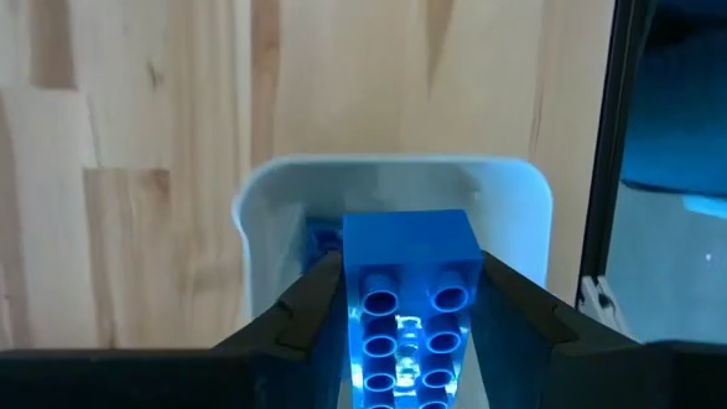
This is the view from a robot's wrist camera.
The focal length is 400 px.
Q1. between the blue block at (x=408, y=301) and the whitish tray at (x=515, y=189) which is further from camera
Tell me briefly.
A1. It's the whitish tray.

Q2. Give the depth of the spot at (x=249, y=336) relative to the camera. Measure in millimetres. No need to be exact. Tell me briefly.
A2. Roughly 63 millimeters.

Q3. So how far away from us is the spot at (x=525, y=200) in this picture? Measure in millimetres. No need to be exact. Tell me briefly.
A3. About 197 millimeters from the camera.

